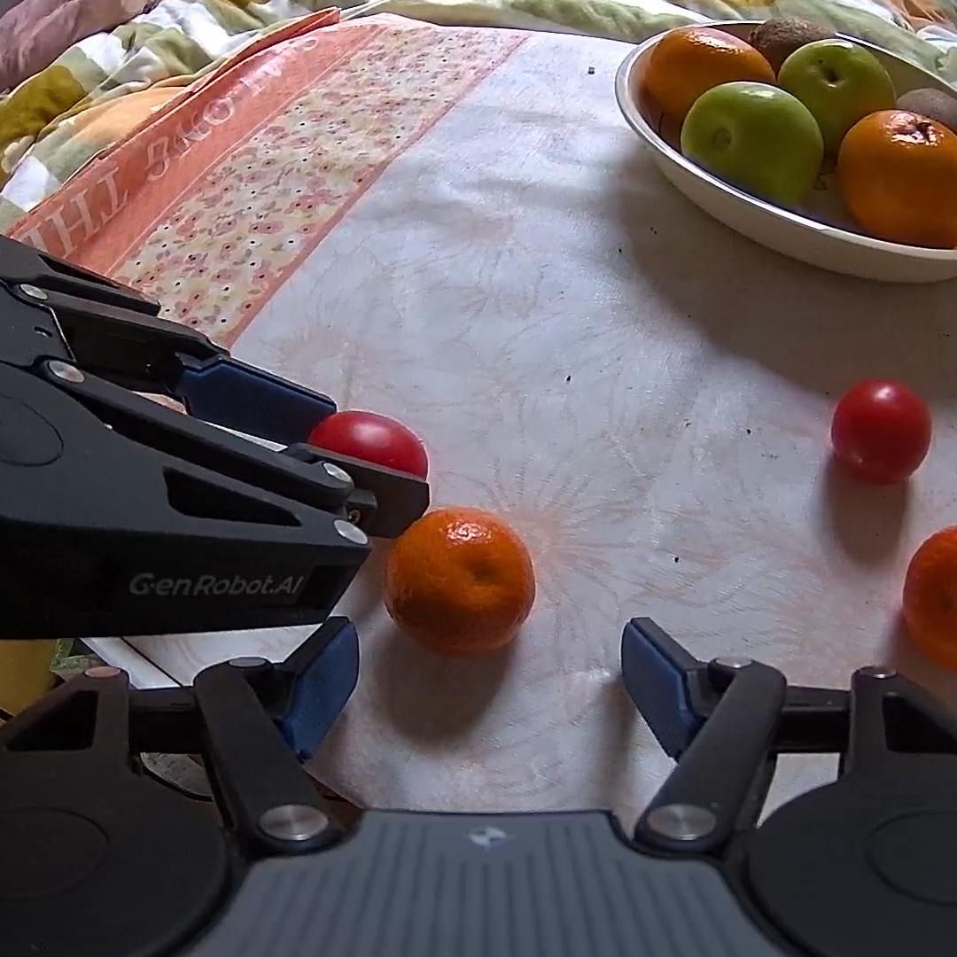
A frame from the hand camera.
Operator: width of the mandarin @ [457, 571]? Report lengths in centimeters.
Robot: 3.7
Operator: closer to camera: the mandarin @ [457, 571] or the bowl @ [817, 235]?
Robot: mandarin
